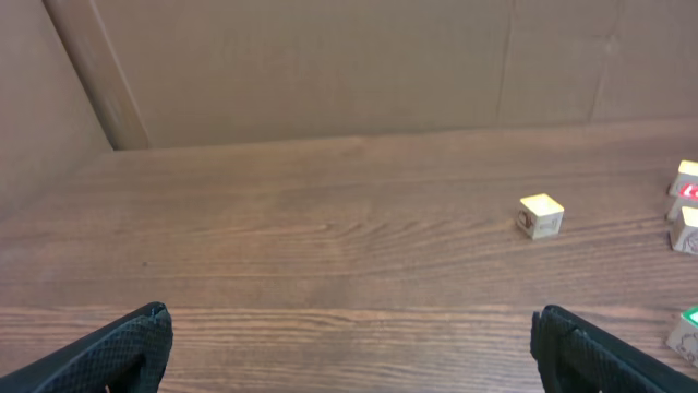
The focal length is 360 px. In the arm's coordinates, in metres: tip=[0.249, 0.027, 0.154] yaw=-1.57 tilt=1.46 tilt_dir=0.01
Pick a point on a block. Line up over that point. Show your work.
Block: pixel (539, 217)
Going straight down, the gripper lands: below the picture
Gap right in the picture ≈ 0.171 m
Gap up in the picture ≈ 0.215 m
Picture right, in the arm's axes = (cos(yaw), sin(yaw)) = (cos(-1.57), sin(-1.57)) = (0.001, -1.000)
Picture up, in the arm's axes = (-sin(yaw), cos(yaw)) = (1.000, 0.001)
Move = gap right × picture right + gap up × picture up = 0.171 × (0.001, -1.000) + 0.215 × (1.000, 0.001) = (0.215, -0.171) m
Target = tip + move = (0.249, 0.027) + (0.215, -0.171) = (0.464, -0.144) m
Length of the move = √(0.215² + (-0.171)²) = 0.275 m
Lined up already (within 0.02 m)? 0.275 ≥ 0.02, so no
